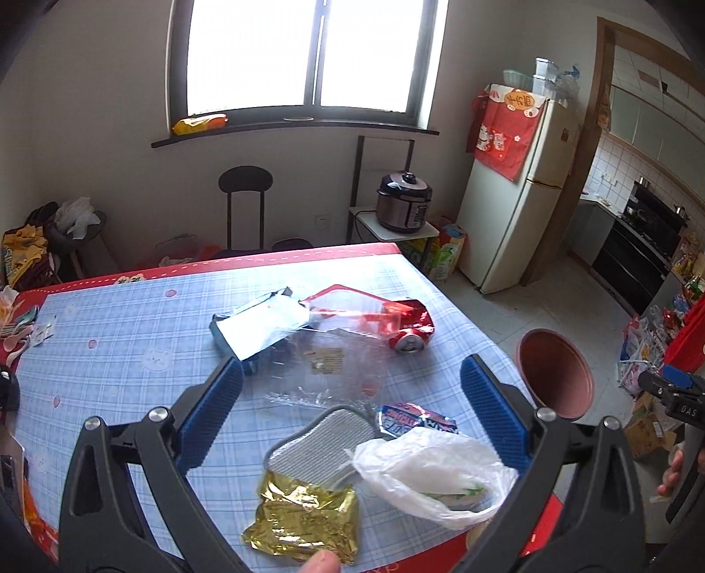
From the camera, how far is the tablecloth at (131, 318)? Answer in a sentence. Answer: The tablecloth at (131, 318) lies at roughly 0.421 metres from the camera.
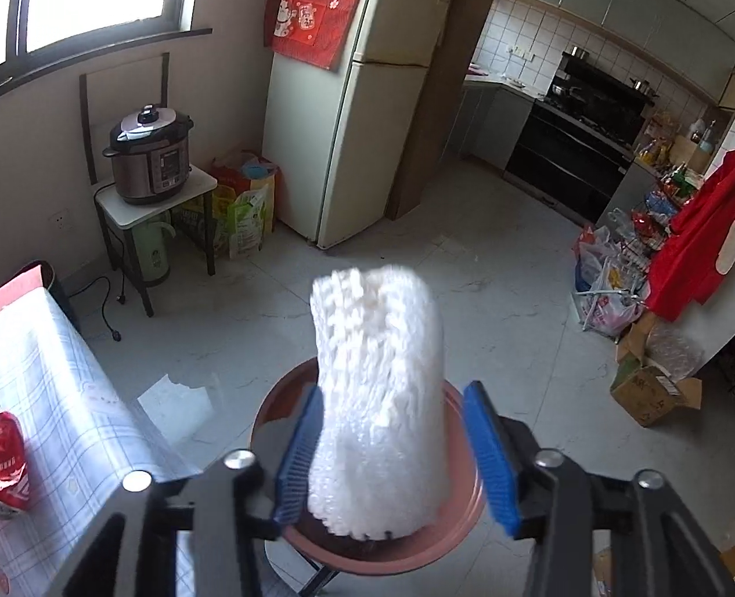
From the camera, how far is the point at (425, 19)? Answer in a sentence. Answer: The point at (425, 19) lies at roughly 1.054 metres from the camera.
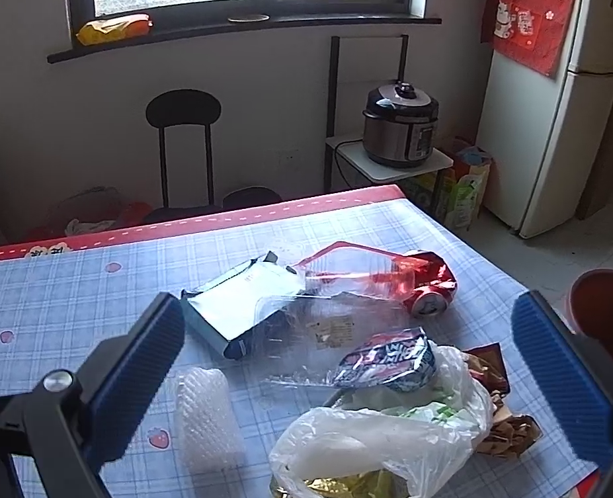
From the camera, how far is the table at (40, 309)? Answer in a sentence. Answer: The table at (40, 309) lies at roughly 0.542 metres from the camera.
